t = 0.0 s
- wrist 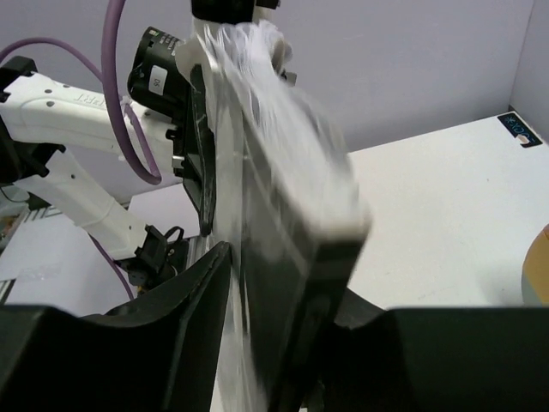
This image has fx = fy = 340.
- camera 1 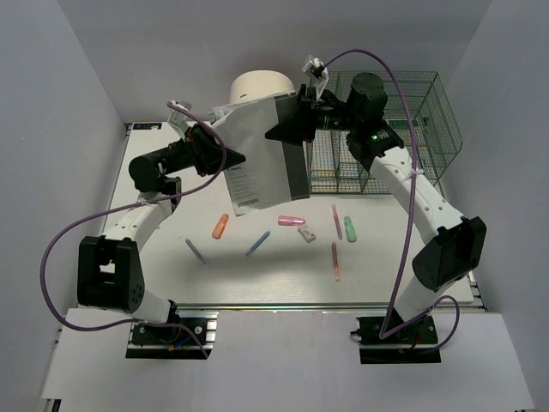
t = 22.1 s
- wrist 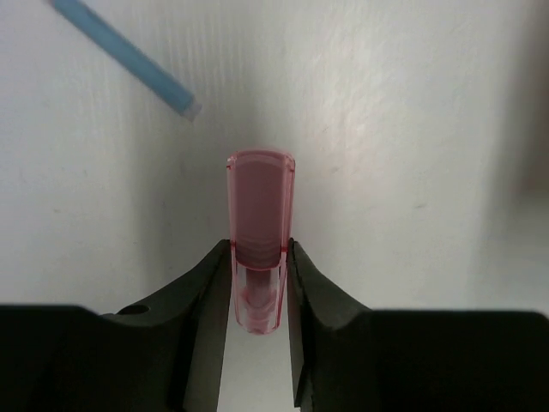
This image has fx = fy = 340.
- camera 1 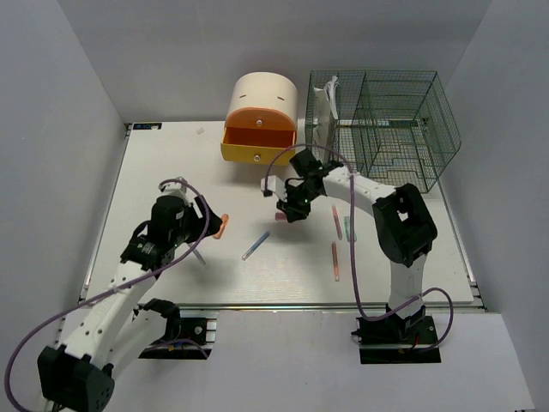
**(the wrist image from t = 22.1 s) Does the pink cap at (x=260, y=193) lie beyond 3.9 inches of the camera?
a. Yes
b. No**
a

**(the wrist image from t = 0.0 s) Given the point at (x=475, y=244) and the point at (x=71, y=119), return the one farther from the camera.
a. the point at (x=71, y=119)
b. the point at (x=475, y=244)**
b

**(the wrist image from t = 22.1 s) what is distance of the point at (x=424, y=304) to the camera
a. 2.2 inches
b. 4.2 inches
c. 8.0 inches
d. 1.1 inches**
c

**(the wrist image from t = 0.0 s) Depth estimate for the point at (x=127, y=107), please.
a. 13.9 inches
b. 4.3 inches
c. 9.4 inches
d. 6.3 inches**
a

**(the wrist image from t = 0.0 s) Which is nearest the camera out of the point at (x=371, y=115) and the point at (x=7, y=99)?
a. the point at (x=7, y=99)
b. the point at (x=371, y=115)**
a

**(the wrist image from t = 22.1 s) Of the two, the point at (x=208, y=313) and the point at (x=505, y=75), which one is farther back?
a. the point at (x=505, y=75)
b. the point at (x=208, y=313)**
a

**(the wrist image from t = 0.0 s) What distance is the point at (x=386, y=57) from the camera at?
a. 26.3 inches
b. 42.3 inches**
a

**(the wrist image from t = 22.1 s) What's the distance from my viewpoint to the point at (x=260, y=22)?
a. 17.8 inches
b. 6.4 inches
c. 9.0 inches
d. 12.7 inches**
b

